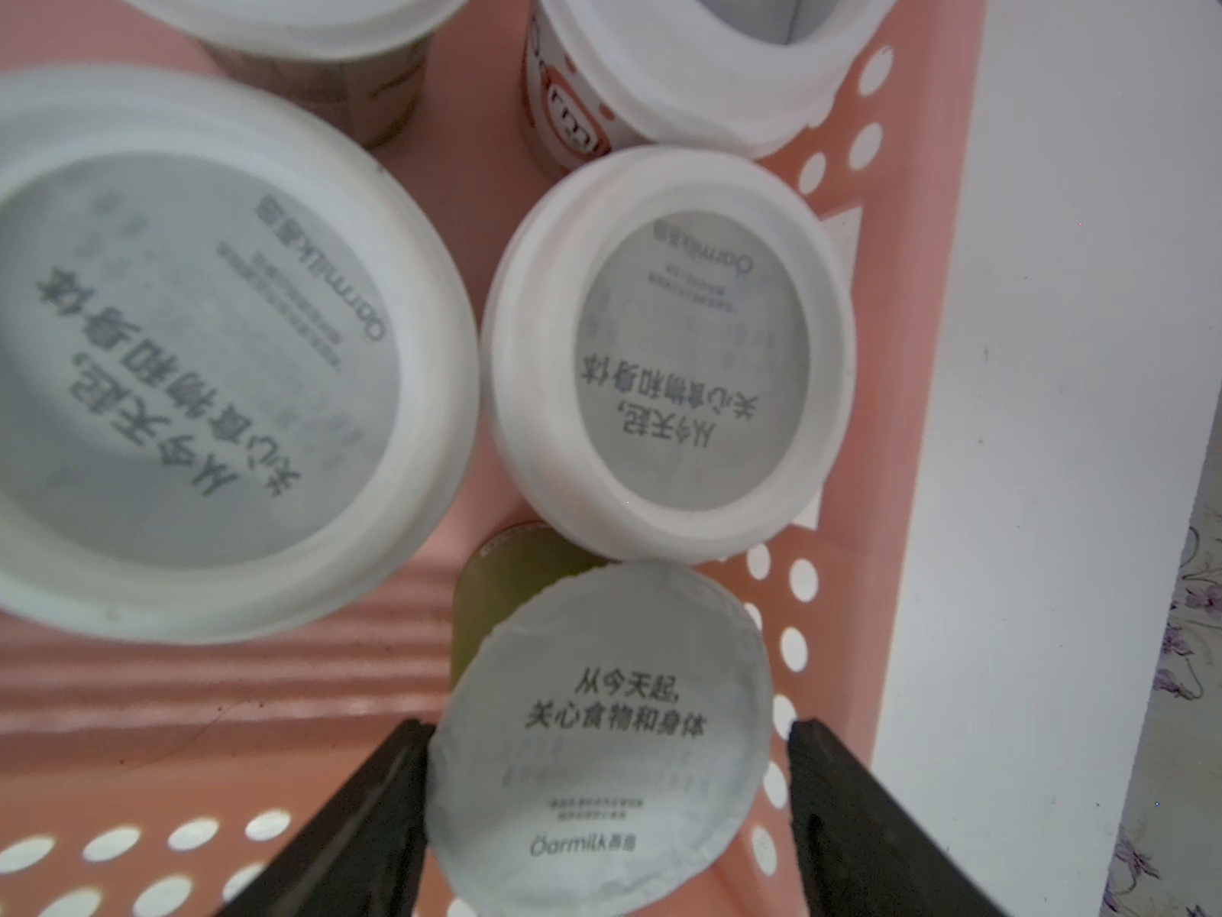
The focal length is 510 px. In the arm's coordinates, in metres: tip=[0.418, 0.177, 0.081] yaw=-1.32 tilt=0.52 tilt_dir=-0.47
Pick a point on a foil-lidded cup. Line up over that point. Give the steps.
Foil-lidded cup: pixel (602, 699)
Spot straight below the gripper: (599, 749)
Gap right in the image ≈ -0.003 m
Gap up in the image ≈ 0.014 m
Image right, in the arm's axes = (cos(yaw), sin(yaw)) = (cos(-1.32), sin(-1.32)) = (0.248, -0.969)
Image up, in the arm's axes = (-sin(yaw), cos(yaw)) = (0.969, 0.248)
Move = gap right × image right + gap up × image up = -0.003 × (0.248, -0.969) + 0.014 × (0.969, 0.248) = (0.013, 0.006) m
Target = tip + move = (0.418, 0.177) + (0.013, 0.006) = (0.431, 0.183) m
Length of the move = √(0.013² + 0.006²) = 0.014 m
Lined up before moving (within 0.02 m)? 0.014 < 0.02, so yes
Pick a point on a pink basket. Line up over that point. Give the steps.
Pink basket: pixel (102, 857)
Spot straight below the gripper: (599, 749)
Gap right in the image ≈ -0.106 m
Gap up in the image ≈ -0.047 m
Image right, in the arm's axes = (cos(yaw), sin(yaw)) = (cos(-1.32), sin(-1.32)) = (0.248, -0.969)
Image up, in the arm's axes = (-sin(yaw), cos(yaw)) = (0.969, 0.248)
Move = gap right × image right + gap up × image up = -0.106 × (0.248, -0.969) + (-0.047) × (0.969, 0.248) = (-0.072, 0.091) m
Target = tip + move = (0.418, 0.177) + (-0.072, 0.091) = (0.346, 0.268) m
Length of the move = √((-0.072)² + 0.091²) = 0.116 m
Lined up before moving (within 0.02 m)? 0.116 ≥ 0.02, so no
